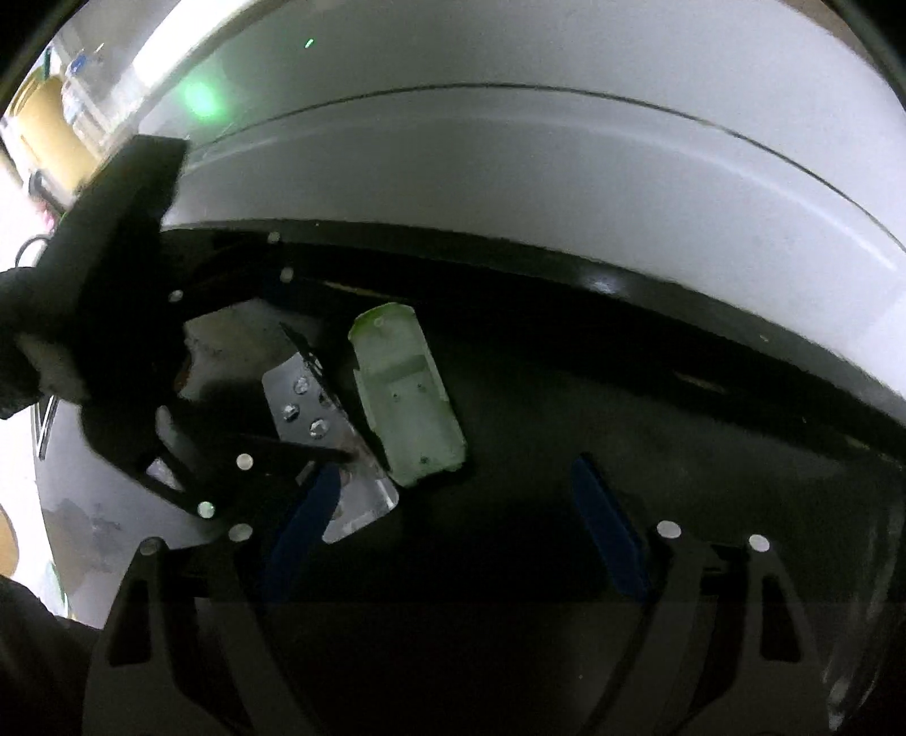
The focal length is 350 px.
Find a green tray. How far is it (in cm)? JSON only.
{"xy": [405, 396], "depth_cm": 14.6}
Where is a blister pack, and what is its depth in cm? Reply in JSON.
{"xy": [308, 408], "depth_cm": 17.6}
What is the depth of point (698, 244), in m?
0.10
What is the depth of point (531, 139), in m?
0.10
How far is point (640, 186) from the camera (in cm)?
9.2
